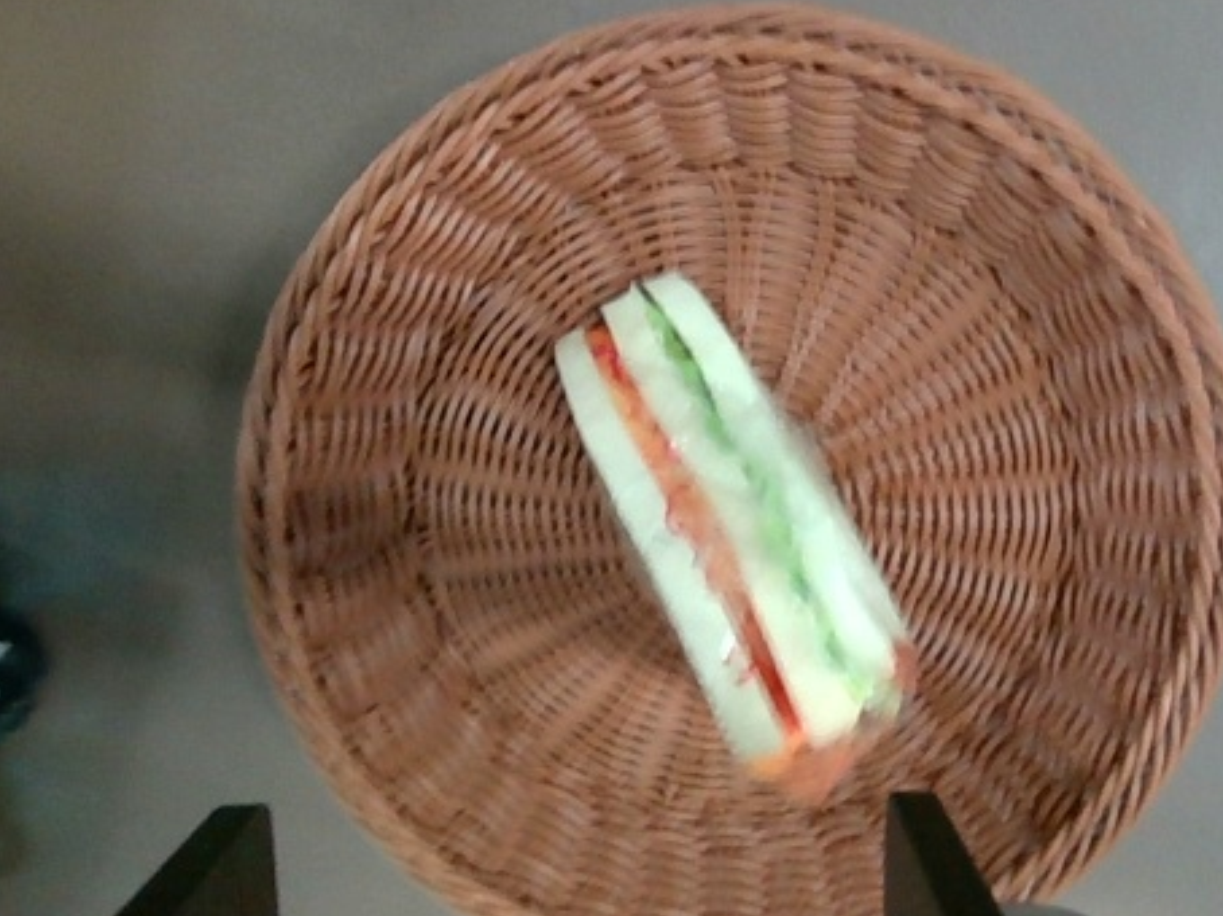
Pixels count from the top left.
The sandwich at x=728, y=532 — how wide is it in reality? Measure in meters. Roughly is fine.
0.05 m
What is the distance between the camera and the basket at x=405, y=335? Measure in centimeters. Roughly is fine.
33 cm
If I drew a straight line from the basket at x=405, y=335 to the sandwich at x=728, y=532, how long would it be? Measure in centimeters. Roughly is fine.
14 cm
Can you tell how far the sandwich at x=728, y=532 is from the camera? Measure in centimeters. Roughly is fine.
26 cm
